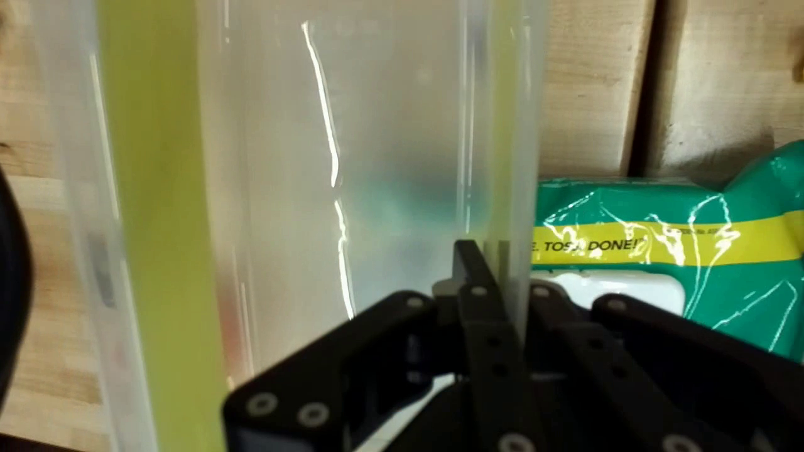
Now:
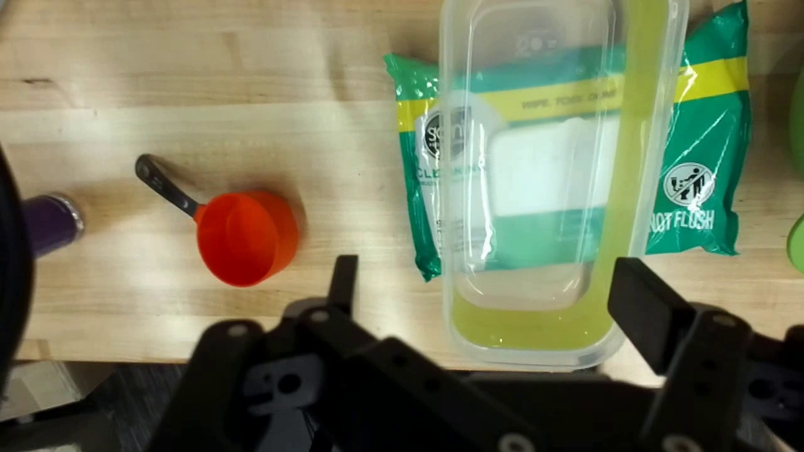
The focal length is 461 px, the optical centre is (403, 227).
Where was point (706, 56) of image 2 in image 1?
[755, 211]
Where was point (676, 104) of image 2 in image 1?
[705, 268]
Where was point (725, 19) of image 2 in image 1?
[788, 162]
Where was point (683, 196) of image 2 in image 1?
hidden
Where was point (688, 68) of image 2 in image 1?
[726, 225]
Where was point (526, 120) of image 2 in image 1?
hidden
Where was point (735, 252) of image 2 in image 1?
out of view
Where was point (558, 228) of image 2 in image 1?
hidden
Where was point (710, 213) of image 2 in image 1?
hidden
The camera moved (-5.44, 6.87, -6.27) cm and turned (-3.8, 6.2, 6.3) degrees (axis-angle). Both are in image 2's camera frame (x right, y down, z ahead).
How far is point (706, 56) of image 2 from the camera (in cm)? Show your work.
Match in image 1: (755, 211)
Lens distortion: small
Without the rotation = (755, 211) rotated by (3.8, -6.2, -6.3) degrees = (679, 149)
Parallax in y = 149 - 56 = 93 px
Pixels from centre = 149 - 227 = -78 px
Depth = (focal length * move down - pixels from centre * move ahead) / parallax = (461 * 6.87 - (-78) * (-6.27)) / 93 = (3167.07 - 489.06) / 93 = 2678.01 / 93 = 28.8 cm
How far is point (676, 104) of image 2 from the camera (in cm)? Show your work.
Match in image 1: (705, 268)
Lens distortion: small
Without the rotation = (705, 268) rotated by (3.8, -6.2, -6.3) degrees = (639, 207)
Parallax in y = 207 - 104 = 103 px
Pixels from centre = 207 - 227 = -20 px
Depth = (focal length * move down - pixels from centre * move ahead) / parallax = (461 * 6.87 - (-20) * (-6.27)) / 103 = (3167.07 - 125.4) / 103 = 3041.67 / 103 = 29.5 cm
